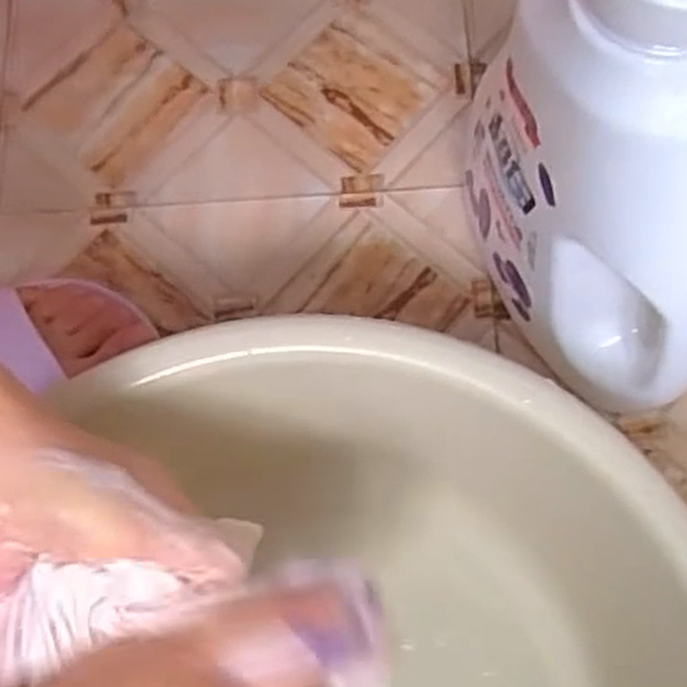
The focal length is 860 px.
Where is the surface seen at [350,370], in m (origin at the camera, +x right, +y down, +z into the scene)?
(0.003, 0.011, 0.367)

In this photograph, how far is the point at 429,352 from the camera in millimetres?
357

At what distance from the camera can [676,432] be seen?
0.469m

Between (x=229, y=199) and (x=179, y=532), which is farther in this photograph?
(x=229, y=199)

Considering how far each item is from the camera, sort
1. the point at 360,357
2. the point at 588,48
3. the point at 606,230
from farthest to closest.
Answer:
1. the point at 360,357
2. the point at 606,230
3. the point at 588,48

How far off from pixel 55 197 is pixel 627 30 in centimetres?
38.2

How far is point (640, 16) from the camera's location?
0.253m

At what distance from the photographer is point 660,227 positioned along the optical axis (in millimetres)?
305

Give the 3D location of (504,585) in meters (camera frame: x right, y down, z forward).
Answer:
(0.082, 0.123, 0.441)

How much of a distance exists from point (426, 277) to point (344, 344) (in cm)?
15.7

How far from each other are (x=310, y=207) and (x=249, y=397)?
0.173 metres

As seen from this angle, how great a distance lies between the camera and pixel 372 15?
558mm

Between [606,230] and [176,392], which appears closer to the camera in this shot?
[606,230]

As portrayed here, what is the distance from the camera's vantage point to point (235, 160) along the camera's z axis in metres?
0.536

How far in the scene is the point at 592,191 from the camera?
0.313 meters

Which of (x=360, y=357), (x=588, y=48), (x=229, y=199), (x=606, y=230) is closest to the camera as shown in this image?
(x=588, y=48)

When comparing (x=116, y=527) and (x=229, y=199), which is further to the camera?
(x=229, y=199)

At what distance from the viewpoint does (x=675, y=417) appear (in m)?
0.473

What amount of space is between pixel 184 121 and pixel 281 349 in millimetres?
245

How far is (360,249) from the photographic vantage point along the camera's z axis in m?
0.516

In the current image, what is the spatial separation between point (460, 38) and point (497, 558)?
0.321 metres

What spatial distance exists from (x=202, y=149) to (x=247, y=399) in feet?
0.700

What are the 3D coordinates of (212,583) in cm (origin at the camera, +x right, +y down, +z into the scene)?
(-4.5, 8.3, 30.6)
